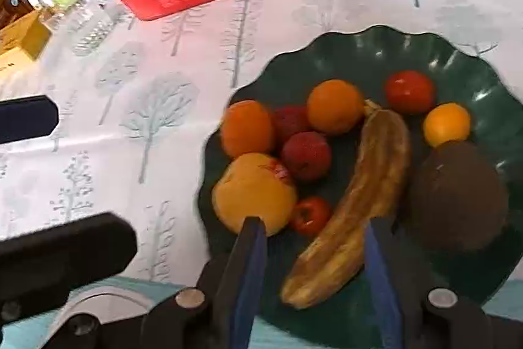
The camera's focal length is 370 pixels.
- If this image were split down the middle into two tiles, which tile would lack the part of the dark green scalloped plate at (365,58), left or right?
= left
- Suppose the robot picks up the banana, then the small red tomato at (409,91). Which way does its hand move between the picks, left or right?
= right
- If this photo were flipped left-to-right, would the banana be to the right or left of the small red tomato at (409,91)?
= right
